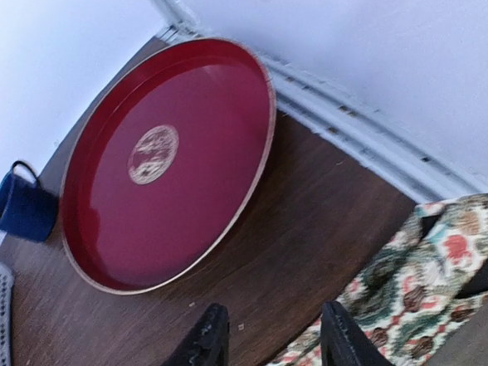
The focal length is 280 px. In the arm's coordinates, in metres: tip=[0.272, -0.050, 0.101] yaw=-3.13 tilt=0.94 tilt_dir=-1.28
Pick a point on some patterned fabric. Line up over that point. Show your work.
Patterned fabric: pixel (401, 300)
Where the gripper would land: (324, 307)
Offset right in the image ~ 0.049 m
Offset up in the image ~ 0.000 m
Image right, in the arm's axes = (cos(yaw), sin(yaw)) = (cos(-3.13), sin(-3.13)) = (-1.000, -0.012)
Image up, in the arm's axes = (-sin(yaw), cos(yaw)) = (0.012, -1.000)
Move = offset right * image right + offset up * image up = 0.049 * (-1.000, -0.012) + 0.000 * (0.012, -1.000) = (-0.049, -0.001) m
Goal = tip + move = (0.272, -0.050) + (-0.049, -0.001) = (0.223, -0.051) m
Length of the move = sqrt((-0.049)**2 + (-0.001)**2) = 0.049 m
Already lined up (within 0.02 m)? 0.049 >= 0.02, so no
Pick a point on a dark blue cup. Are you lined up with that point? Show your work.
Dark blue cup: pixel (28, 207)
Where the gripper would land: (324, 307)
Offset right in the image ~ -0.367 m
Offset up in the image ~ 0.090 m
Image right, in the arm's axes = (cos(yaw), sin(yaw)) = (cos(-3.13), sin(-3.13)) = (-1.000, -0.012)
Image up, in the arm's axes = (-sin(yaw), cos(yaw)) = (0.012, -1.000)
Move = offset right * image right + offset up * image up = -0.367 * (-1.000, -0.012) + 0.090 * (0.012, -1.000) = (0.368, -0.086) m
Goal = tip + move = (0.272, -0.050) + (0.368, -0.086) = (0.640, -0.136) m
Length of the move = sqrt(0.368**2 + (-0.086)**2) = 0.378 m
Lined up (within 0.02 m)? 0.378 >= 0.02, so no
